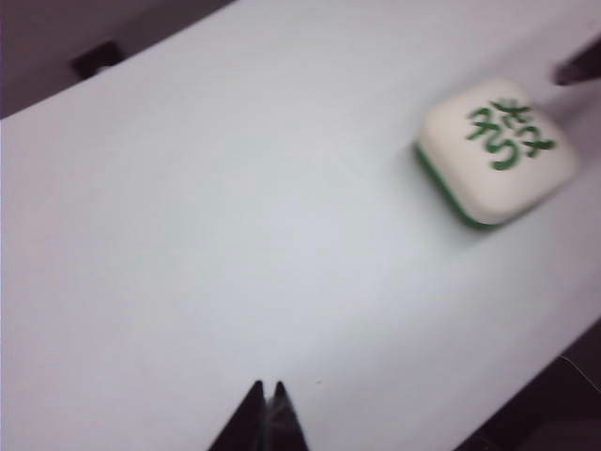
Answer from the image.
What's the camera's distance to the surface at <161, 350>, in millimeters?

about 322 millimeters

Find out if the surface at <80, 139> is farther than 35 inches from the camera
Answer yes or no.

no

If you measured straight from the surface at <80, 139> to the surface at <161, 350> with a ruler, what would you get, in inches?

about 8.3 inches

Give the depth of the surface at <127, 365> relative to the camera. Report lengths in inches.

about 12.5 inches

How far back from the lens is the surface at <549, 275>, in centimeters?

about 32.9 centimeters

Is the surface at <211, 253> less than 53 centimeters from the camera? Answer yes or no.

yes

